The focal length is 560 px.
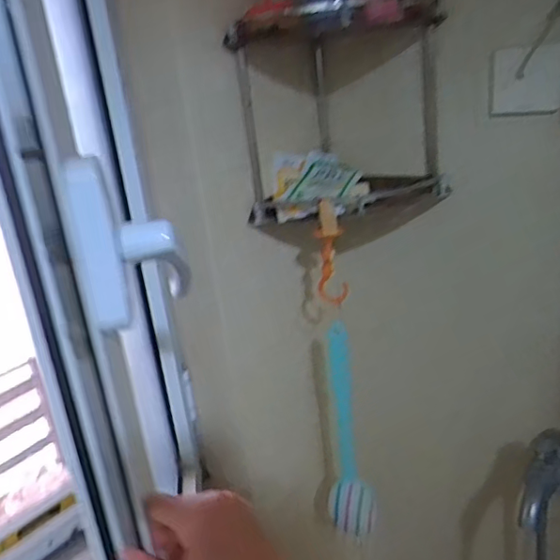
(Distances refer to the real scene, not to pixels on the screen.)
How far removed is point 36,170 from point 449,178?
693 millimetres

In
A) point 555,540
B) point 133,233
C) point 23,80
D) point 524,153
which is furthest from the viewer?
point 555,540

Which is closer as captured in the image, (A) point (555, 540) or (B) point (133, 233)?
(B) point (133, 233)

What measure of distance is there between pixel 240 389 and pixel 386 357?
333 mm

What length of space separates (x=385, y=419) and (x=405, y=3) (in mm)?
769

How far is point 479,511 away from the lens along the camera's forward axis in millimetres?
1079

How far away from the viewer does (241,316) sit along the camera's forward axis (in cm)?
88.9

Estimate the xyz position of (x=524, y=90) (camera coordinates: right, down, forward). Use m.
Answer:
(0.344, -0.266, 0.785)

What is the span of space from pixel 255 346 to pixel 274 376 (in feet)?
0.309

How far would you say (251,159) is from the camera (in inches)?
33.23

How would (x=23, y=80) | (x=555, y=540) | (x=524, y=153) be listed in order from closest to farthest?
(x=23, y=80), (x=524, y=153), (x=555, y=540)

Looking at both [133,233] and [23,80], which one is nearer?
[23,80]

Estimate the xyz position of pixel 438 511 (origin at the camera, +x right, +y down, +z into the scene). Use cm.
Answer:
(32.2, 47.0, 113.5)

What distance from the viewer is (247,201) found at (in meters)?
0.846

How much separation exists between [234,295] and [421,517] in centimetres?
66.1

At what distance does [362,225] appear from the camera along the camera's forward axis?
1.016 metres

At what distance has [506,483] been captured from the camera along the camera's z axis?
1016 mm

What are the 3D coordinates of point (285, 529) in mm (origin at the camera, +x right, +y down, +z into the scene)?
(9, 435, 975)

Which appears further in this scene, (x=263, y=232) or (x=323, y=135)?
(x=323, y=135)

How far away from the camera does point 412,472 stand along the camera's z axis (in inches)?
45.18

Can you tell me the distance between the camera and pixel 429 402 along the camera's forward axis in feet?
3.512

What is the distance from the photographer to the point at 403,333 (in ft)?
3.415

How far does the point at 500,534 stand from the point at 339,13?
0.962m
